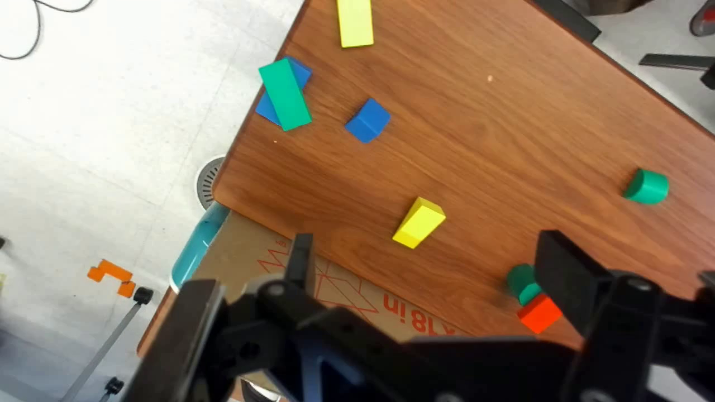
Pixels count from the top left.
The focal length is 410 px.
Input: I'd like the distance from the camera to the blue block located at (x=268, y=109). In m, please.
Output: 0.390 m
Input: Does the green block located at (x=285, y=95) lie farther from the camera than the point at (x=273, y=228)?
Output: no
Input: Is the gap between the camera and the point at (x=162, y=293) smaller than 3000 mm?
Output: yes
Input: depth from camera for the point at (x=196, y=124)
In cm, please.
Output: 118.5 cm
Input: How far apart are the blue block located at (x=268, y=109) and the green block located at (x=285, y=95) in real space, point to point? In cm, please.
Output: 3.3 cm
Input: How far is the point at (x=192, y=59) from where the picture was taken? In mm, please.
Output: 1120 mm
